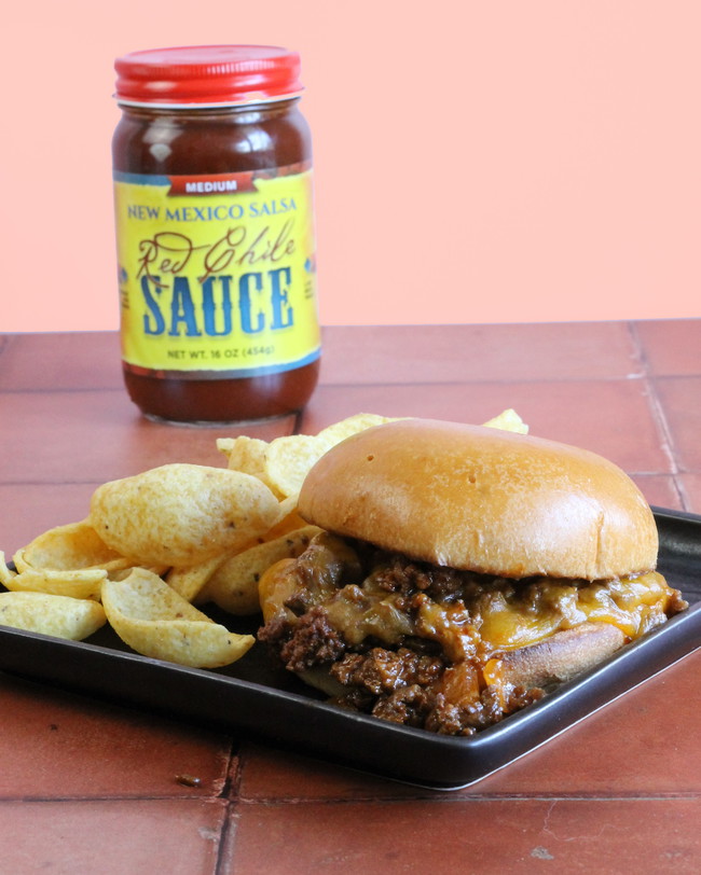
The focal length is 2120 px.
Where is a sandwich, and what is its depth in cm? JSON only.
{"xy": [463, 574], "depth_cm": 59.2}
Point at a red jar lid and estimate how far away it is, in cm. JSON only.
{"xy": [207, 75], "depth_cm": 77.3}
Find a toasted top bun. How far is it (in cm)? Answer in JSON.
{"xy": [483, 500], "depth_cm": 58.1}
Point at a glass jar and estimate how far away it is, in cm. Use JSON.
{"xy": [216, 233], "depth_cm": 80.4}
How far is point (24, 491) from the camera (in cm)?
78.7
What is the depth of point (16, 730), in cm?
58.7
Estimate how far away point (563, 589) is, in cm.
59.3
